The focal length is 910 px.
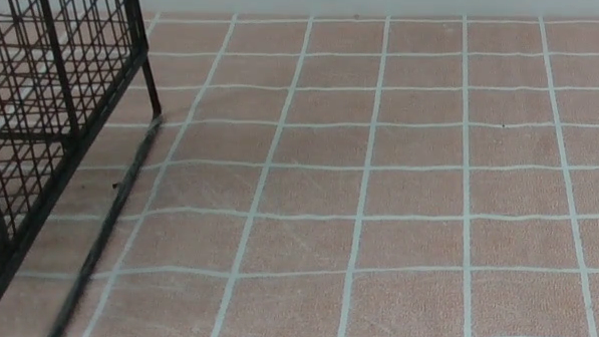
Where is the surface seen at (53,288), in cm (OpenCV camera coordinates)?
(-11.1, 5.5, 44.0)

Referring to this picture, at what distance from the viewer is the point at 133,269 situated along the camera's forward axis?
0.450m

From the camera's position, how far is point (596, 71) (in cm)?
56.6

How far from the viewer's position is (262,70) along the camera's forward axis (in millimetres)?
603

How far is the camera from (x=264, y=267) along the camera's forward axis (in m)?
0.445

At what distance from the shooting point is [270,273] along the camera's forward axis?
44.0cm

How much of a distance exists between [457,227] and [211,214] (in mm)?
128

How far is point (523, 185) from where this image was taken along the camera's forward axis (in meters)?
0.478

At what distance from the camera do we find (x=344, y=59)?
610 mm

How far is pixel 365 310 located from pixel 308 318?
26 mm

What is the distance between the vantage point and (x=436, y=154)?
50.9 centimetres

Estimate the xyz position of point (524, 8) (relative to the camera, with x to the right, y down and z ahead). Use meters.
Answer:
(0.160, -0.115, 0.639)

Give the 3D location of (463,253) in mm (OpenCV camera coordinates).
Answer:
(79, 42, 438)

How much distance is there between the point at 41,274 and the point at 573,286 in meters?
0.249

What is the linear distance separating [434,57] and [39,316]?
0.999 feet

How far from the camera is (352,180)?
19.59 inches

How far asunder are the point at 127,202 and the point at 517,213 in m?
0.203
